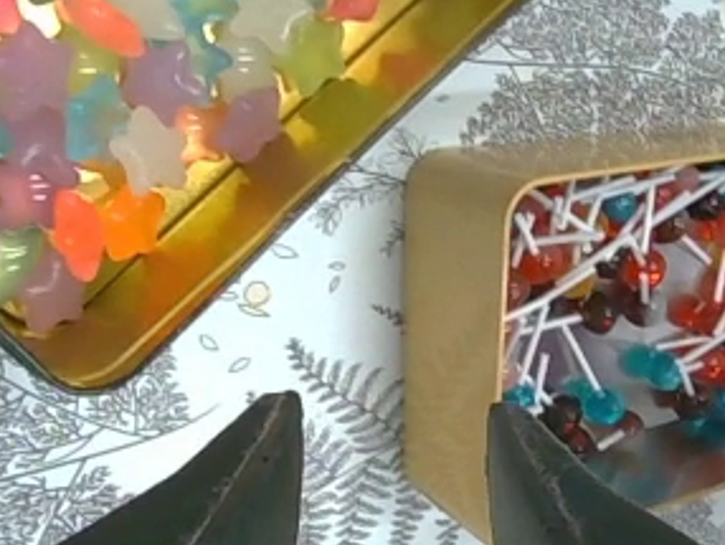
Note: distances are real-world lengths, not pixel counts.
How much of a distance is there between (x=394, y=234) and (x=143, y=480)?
0.102 m

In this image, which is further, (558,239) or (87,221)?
(558,239)

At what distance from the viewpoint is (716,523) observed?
1.370 feet

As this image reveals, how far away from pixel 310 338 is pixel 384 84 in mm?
83

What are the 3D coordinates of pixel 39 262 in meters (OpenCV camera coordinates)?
(-0.076, -0.002, 0.238)

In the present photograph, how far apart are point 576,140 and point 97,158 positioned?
16.0cm

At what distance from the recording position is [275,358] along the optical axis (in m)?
0.292

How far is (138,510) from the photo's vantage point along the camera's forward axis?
9.9 cm

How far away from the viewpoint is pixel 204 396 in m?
0.284

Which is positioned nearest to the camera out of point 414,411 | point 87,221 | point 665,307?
point 87,221

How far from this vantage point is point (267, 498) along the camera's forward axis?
0.109 m

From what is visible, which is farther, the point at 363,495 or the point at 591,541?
the point at 363,495

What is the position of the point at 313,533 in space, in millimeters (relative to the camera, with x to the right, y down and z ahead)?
(-15, 83, 314)

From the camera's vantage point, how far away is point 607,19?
32.0cm

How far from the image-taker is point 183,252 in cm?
25.0

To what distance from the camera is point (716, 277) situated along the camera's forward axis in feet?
1.188

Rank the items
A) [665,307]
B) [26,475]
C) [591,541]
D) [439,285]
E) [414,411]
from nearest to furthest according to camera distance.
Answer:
[591,541], [26,475], [439,285], [414,411], [665,307]

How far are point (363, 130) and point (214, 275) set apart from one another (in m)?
0.049

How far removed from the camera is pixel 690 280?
359 millimetres

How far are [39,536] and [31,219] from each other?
0.092 m

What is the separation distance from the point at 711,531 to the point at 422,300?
20.4 cm

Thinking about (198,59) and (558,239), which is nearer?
(198,59)

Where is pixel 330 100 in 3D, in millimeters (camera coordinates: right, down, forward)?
(-8, -45, 265)
